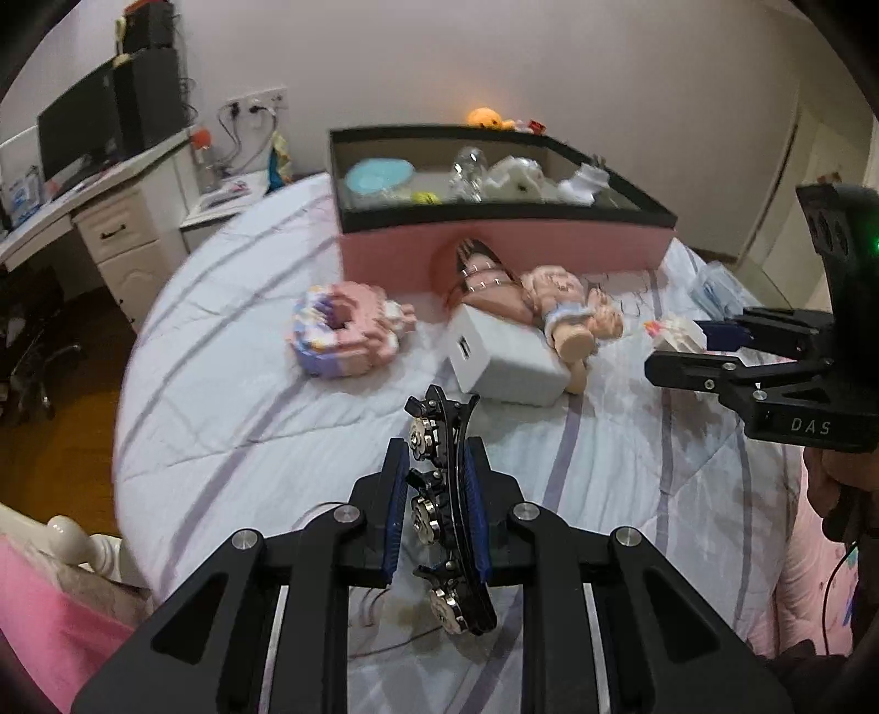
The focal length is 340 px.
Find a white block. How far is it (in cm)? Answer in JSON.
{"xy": [501, 360], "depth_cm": 13.2}
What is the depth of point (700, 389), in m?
0.123
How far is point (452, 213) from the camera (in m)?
0.177
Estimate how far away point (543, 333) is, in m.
0.162
